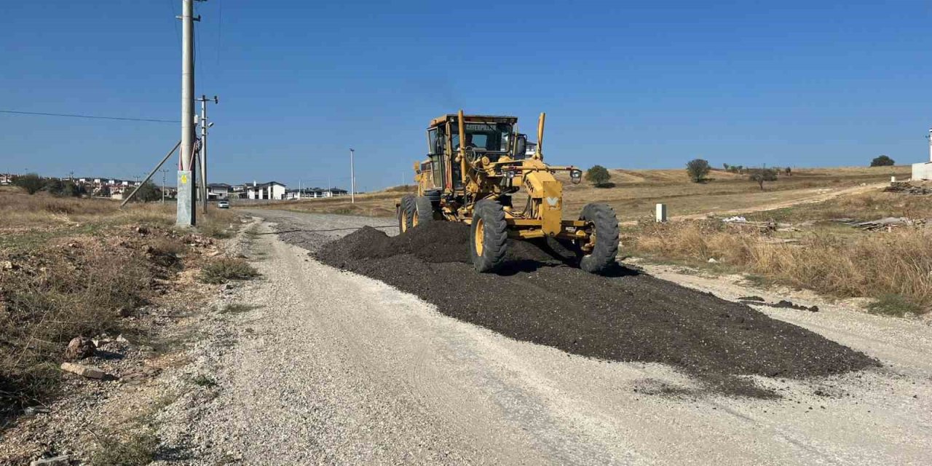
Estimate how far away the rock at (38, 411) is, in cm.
488.3
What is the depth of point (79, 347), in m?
6.262
